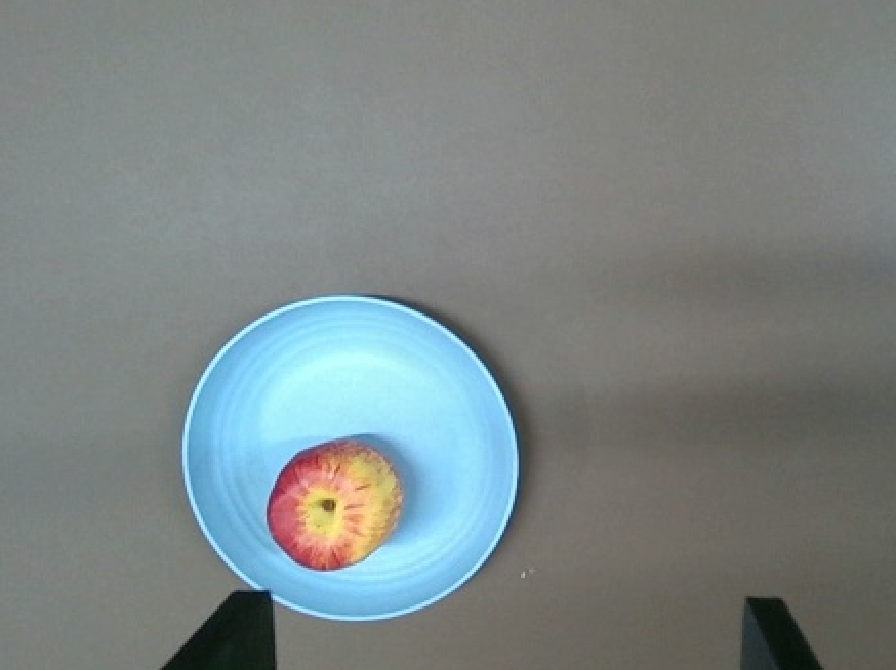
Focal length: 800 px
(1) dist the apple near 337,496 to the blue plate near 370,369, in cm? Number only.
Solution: 8.4
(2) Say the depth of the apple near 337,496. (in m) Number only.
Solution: 0.432
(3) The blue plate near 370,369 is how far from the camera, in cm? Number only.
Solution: 48.1
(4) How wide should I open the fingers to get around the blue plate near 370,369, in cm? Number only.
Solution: 19.8
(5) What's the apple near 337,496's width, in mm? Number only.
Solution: 73
